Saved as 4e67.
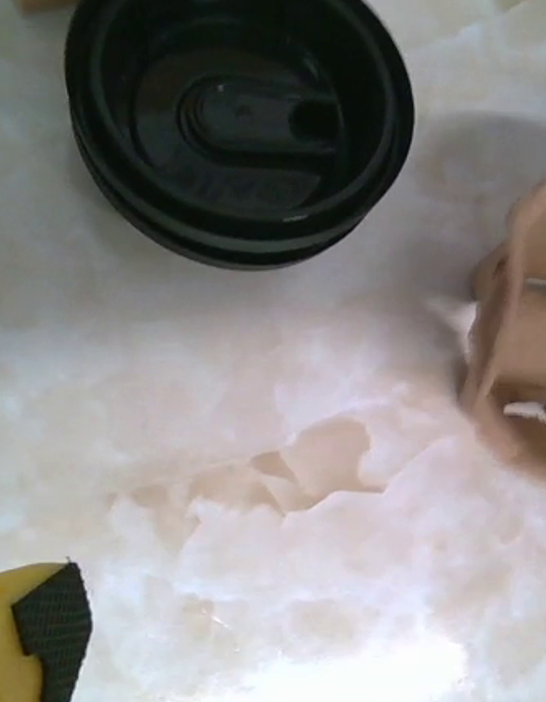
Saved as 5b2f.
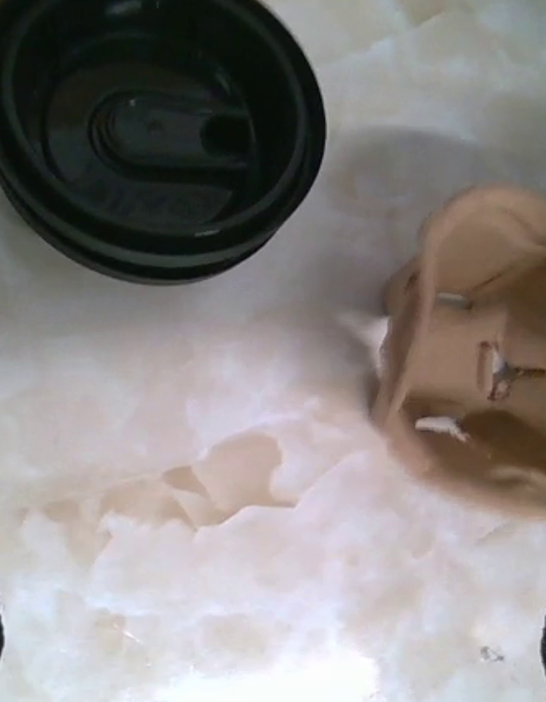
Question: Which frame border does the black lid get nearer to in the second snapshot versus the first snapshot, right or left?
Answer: left

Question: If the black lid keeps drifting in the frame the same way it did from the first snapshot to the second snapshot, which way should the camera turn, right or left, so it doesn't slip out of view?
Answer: left

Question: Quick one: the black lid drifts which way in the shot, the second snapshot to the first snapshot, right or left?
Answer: right

